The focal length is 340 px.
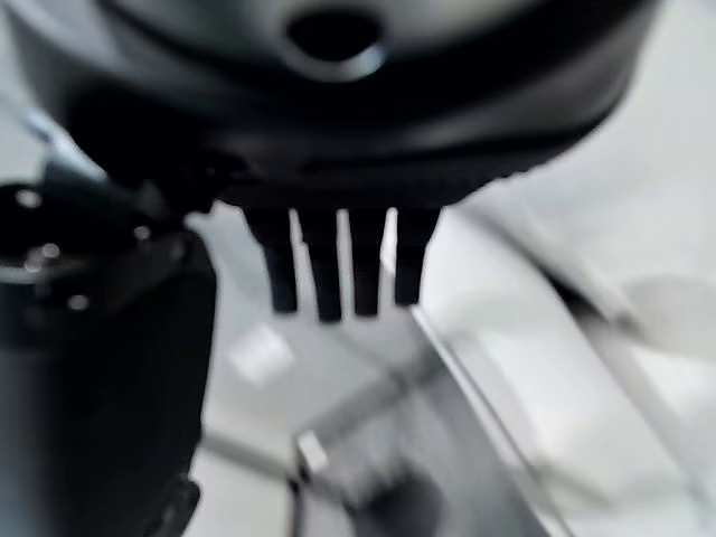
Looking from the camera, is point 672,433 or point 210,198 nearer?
point 210,198

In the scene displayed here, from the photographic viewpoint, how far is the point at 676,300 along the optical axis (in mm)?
226

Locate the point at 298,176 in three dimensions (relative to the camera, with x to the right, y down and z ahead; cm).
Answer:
(-1.1, -2.0, 6.4)

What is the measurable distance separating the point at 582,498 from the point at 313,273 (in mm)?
190

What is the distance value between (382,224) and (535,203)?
0.19 meters

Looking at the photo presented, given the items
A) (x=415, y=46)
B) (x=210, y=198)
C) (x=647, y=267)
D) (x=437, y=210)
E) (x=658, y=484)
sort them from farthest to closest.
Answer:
(x=647, y=267)
(x=658, y=484)
(x=437, y=210)
(x=210, y=198)
(x=415, y=46)

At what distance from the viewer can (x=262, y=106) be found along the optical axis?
0.161 ft

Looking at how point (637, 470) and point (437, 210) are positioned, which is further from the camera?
point (637, 470)

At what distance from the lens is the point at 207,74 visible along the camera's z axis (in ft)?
0.15

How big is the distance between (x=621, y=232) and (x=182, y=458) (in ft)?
0.92

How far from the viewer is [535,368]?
0.718 feet

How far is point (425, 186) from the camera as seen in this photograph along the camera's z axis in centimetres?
7.2

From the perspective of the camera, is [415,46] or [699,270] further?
[699,270]

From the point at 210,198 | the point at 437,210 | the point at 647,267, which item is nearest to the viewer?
the point at 210,198

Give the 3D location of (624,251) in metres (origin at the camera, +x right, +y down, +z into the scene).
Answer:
(0.185, -0.020, 0.234)

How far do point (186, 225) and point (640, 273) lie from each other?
283mm

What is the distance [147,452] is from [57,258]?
0.04 m

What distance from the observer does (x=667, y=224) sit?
0.22 m

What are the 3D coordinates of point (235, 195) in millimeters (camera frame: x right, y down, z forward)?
(-26, -18, 71)

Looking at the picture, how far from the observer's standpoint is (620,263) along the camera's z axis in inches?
9.32

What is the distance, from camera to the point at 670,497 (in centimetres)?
16.3

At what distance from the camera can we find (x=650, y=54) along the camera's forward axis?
8.14 inches

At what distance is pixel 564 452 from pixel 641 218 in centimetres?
16.0
